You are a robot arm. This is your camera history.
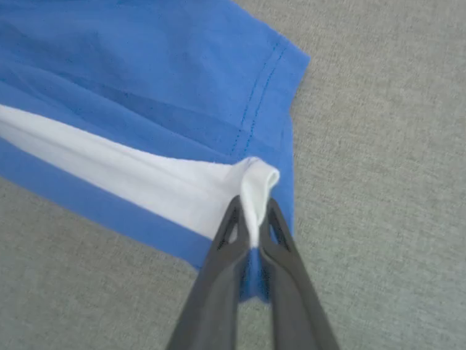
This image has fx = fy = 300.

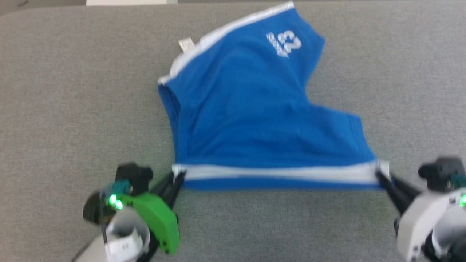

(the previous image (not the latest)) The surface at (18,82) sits 6.6in from the camera.
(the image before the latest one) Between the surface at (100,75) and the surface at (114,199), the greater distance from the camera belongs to the surface at (100,75).
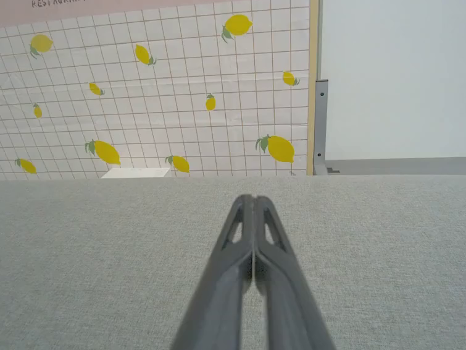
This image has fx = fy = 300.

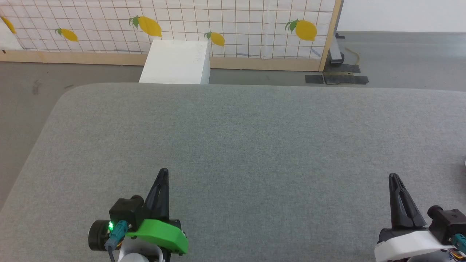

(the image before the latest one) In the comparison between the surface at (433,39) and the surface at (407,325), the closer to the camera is the surface at (407,325).
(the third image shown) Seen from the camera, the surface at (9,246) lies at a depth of 13.6in.
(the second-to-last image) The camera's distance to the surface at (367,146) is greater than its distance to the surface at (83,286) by 31.3in.
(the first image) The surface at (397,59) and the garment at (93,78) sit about 6.8in from each other.
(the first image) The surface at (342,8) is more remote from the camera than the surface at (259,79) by 1.1in.
